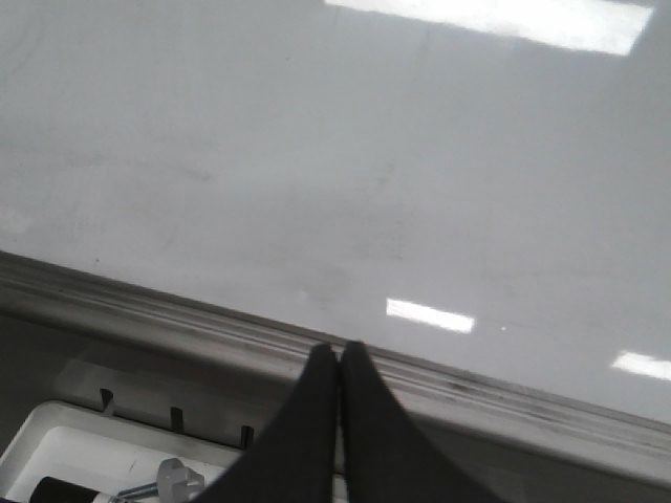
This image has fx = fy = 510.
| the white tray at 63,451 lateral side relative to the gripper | left |
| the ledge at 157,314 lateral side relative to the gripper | left |
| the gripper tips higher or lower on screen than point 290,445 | higher |
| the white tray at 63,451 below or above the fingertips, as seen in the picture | below |
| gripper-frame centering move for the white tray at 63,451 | left: 15cm, down: 14cm |
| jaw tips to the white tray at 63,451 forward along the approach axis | 13cm |
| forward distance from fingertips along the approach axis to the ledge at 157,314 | 6cm |
